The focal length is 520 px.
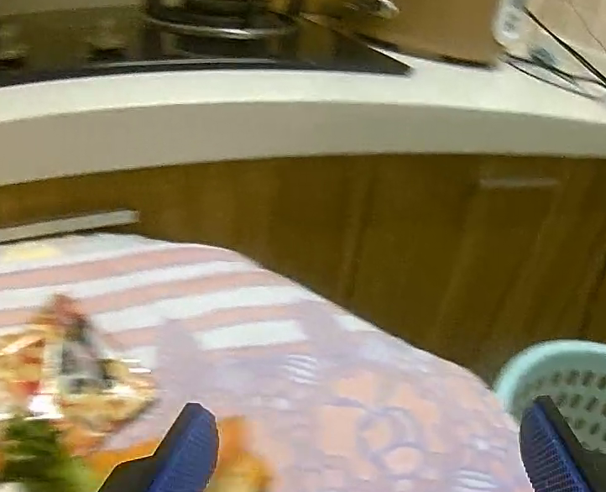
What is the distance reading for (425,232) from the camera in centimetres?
56.3

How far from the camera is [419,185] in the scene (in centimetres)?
51.9

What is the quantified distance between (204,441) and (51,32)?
588 mm

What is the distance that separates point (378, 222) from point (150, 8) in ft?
1.312

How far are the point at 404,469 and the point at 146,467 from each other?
0.203m

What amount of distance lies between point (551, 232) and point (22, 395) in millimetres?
657

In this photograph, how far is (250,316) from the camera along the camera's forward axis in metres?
0.338

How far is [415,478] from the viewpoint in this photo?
25.4 cm

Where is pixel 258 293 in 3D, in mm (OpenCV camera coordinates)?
(-31, 33, 358)

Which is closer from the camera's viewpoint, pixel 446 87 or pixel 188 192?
pixel 188 192

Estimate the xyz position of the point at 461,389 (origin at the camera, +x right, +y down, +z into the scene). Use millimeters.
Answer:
(101, 93, 314)

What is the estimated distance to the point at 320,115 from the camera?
41.5 cm

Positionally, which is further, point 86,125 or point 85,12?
point 85,12

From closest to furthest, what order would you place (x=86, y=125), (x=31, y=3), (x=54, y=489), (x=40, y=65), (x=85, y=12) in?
(x=54, y=489) < (x=86, y=125) < (x=40, y=65) < (x=85, y=12) < (x=31, y=3)

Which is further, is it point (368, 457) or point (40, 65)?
point (40, 65)

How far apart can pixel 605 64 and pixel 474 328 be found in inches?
31.38

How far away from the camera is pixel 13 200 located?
1.167 ft

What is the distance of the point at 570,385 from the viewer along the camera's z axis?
45.3 cm

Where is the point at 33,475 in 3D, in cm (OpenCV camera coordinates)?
(-12.2, 9.7, 18.9)

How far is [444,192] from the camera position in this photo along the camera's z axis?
53.9 cm

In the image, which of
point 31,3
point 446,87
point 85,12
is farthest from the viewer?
point 31,3

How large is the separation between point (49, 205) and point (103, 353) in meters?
0.165

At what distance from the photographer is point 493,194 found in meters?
0.570
